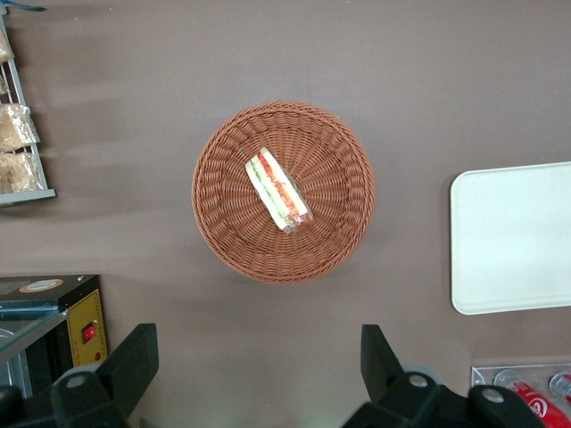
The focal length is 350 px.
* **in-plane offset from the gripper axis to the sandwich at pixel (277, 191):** left 0.1 centimeters, then up 3.4 centimeters
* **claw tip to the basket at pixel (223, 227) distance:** 44.5 centimeters
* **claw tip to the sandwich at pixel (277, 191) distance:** 35.7 centimeters
